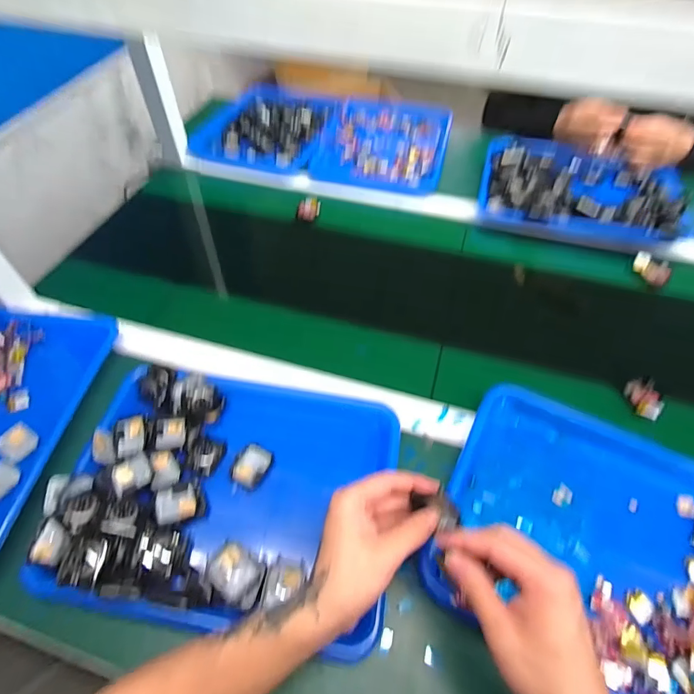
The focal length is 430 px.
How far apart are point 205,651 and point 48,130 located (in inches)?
55.78

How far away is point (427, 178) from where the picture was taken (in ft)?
2.64

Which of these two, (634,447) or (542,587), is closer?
(542,587)

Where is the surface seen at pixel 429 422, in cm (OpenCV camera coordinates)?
(9.8, 9.0, 52.2)

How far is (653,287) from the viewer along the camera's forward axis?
672mm

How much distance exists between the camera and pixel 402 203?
763 mm

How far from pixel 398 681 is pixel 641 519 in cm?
29.2

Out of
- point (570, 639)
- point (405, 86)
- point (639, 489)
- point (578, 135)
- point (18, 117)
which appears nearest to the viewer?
point (570, 639)

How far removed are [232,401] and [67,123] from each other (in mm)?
1236

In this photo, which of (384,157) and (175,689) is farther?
(384,157)

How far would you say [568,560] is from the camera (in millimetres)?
423

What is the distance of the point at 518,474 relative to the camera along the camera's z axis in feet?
1.56

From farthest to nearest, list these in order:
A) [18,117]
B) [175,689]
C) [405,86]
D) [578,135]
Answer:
1. [405,86]
2. [18,117]
3. [578,135]
4. [175,689]

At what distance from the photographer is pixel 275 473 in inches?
18.46

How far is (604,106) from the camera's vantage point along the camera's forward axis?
2.490ft

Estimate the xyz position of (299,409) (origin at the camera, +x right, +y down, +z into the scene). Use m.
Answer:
(-0.056, 0.074, 0.509)

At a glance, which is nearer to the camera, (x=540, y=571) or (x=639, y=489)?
(x=540, y=571)

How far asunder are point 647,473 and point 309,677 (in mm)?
403

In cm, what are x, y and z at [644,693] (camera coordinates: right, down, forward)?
(24.5, 28.5, 36.8)

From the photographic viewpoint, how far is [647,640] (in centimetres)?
38.7

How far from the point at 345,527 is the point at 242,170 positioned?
702 mm

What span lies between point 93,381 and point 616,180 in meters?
0.92

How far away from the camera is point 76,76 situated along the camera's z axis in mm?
1196
